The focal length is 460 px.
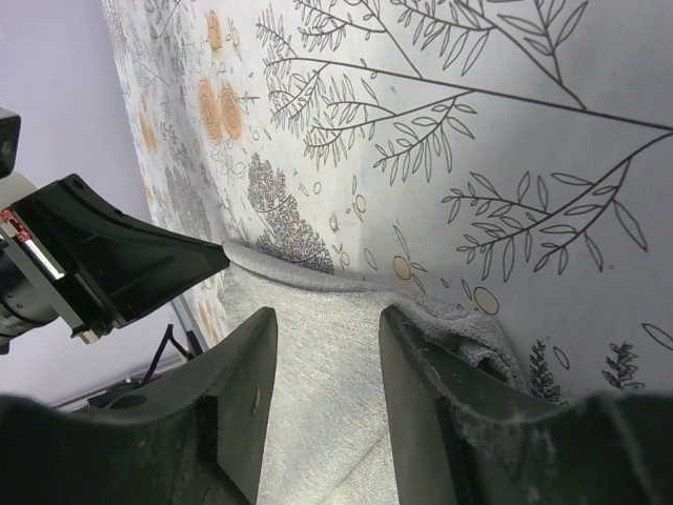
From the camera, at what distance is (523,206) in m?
0.10

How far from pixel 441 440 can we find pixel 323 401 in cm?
16.0

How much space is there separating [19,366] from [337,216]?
0.83m

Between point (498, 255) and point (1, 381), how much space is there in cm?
91.7

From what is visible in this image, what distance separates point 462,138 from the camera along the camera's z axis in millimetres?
106

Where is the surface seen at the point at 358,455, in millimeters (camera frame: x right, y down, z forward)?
(9, 86, 191)

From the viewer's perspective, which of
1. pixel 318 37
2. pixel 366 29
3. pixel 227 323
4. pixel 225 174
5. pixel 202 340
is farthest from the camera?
pixel 202 340

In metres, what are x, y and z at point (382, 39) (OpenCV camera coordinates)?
(0.012, -0.056, 0.120)

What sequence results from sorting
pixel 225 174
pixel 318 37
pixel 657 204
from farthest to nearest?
pixel 225 174
pixel 318 37
pixel 657 204

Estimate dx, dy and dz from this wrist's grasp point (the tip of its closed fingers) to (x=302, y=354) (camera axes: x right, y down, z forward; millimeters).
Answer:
(-14, 31, 77)

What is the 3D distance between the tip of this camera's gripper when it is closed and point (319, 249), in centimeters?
4.8

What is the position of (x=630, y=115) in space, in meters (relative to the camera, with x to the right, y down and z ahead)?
(0.048, -0.022, 0.074)

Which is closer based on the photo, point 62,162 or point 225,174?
point 225,174

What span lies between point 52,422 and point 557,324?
0.308ft

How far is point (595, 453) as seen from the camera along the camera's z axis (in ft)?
0.11

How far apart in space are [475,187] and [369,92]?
1.80 inches

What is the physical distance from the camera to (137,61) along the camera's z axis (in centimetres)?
42.9

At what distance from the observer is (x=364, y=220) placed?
155 mm

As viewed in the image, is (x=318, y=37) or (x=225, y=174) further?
(x=225, y=174)

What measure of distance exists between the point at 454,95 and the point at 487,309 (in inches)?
2.08

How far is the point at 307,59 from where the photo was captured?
0.515 ft

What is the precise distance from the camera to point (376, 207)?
0.478 feet

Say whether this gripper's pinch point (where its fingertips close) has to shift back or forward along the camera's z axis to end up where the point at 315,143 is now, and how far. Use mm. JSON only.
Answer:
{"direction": "forward", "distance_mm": 19}

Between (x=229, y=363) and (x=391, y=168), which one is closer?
(x=229, y=363)

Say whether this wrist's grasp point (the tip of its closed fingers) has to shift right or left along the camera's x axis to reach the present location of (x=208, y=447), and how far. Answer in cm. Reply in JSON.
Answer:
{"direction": "left", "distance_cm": 1.7}

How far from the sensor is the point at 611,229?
0.08 m

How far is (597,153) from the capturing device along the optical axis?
3.15 inches
